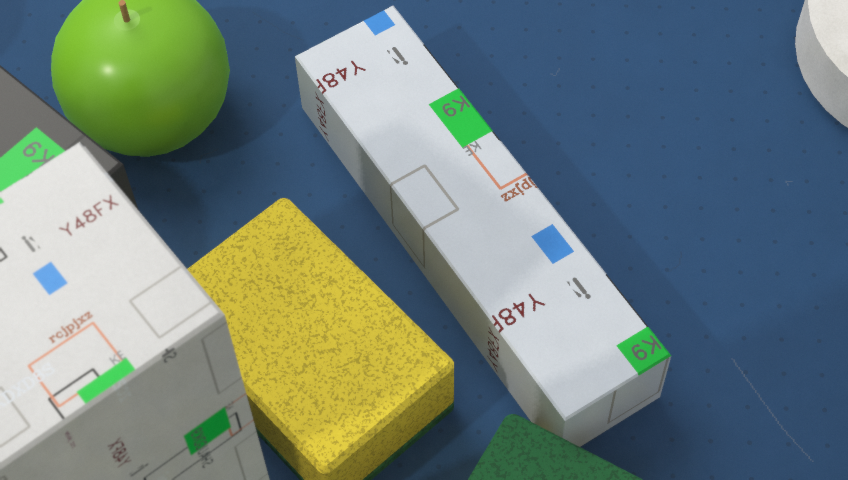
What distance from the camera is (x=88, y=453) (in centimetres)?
30.9

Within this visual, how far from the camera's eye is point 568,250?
0.575 metres

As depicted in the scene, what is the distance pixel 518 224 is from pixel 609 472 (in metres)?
0.095

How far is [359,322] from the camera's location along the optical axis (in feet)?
1.838

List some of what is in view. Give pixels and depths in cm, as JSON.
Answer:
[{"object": "box", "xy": [481, 230], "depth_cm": 57.9}]

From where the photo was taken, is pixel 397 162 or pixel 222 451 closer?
pixel 222 451

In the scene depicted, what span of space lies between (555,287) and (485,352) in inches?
1.58

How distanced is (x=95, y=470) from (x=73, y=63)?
12.14 inches

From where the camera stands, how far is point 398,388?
1.797 feet

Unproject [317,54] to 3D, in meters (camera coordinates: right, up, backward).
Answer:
(-0.041, 0.071, -0.618)

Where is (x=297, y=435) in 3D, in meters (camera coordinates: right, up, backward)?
(-0.042, -0.065, -0.540)

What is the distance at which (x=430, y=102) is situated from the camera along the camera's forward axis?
607 millimetres

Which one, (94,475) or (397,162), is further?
(397,162)

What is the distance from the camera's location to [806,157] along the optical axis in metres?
0.636

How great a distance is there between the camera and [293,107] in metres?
0.651

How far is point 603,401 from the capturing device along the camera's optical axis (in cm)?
55.1

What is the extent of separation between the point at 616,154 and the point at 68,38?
0.705 feet

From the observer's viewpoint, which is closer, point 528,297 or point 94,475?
point 94,475
